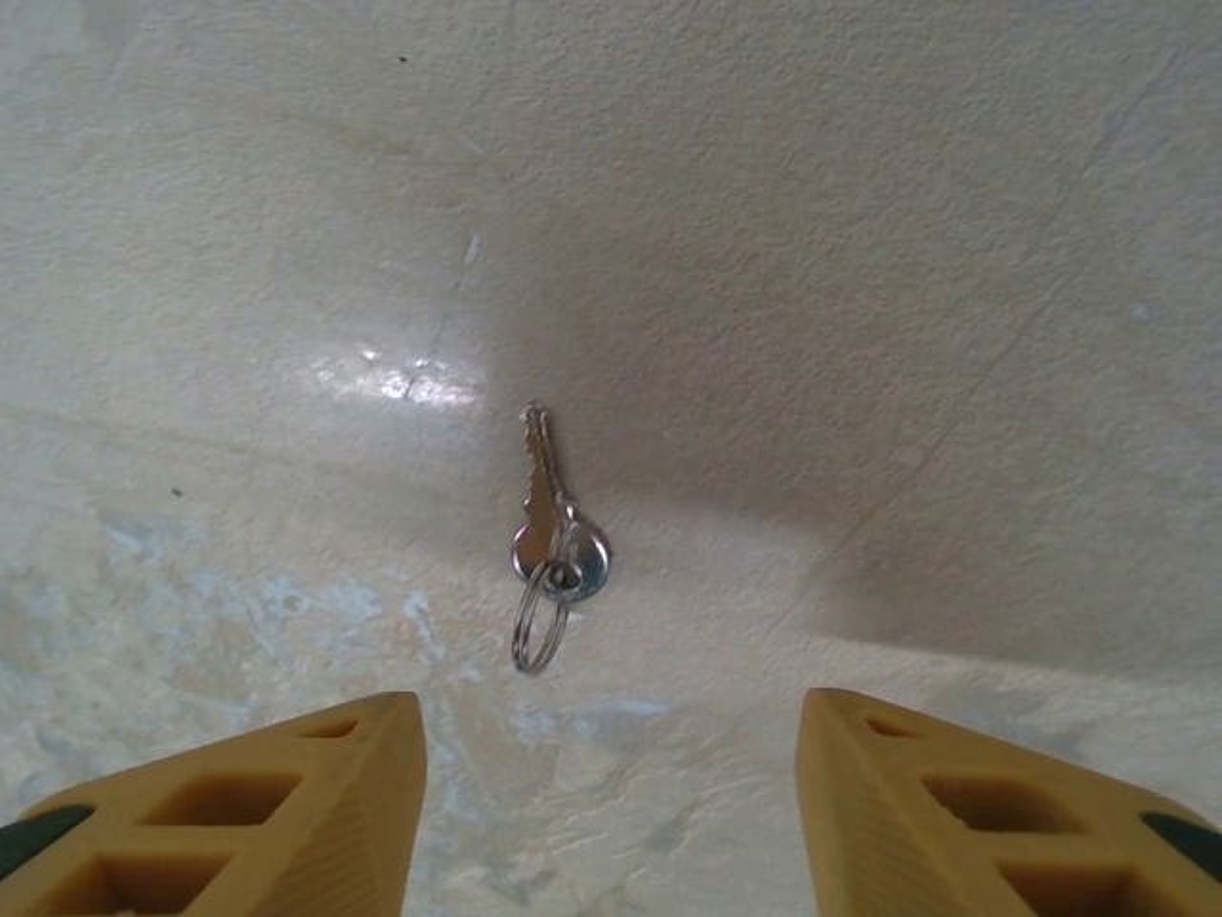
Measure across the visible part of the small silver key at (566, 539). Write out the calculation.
Real size ≈ 1.4 cm
Opposite edges: (514, 538), (608, 540)
Size in the image = √((608 - 514)² + (540 - 538)²) = 94 px
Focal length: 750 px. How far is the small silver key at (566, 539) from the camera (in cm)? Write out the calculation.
Depth = focal length × real size / size in the image = 750 × 1.4 / 94 = 11.2 cm
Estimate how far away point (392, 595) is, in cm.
11.9
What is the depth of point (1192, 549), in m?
0.09
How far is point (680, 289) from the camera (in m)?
0.09
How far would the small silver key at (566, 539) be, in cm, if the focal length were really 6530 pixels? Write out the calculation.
Depth = focal length × real size / size in the image = 6530 × 1.4 / 94 = 97.3 cm
